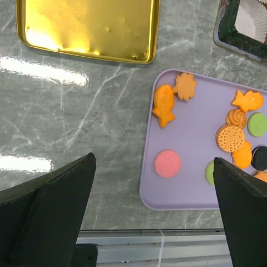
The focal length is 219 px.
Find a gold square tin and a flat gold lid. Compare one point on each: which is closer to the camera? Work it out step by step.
Gold square tin: at (252, 49), depth: about 35.6 cm
Flat gold lid: at (85, 28), depth: about 29.0 cm
Compare the depths: 29.0 < 35.6
Closer: flat gold lid
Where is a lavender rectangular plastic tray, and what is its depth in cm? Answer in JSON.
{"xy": [191, 167], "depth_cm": 36.5}
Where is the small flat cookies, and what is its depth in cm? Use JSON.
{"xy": [230, 138], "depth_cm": 36.9}
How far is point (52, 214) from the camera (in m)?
0.09
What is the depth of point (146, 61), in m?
0.32
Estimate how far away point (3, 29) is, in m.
0.26
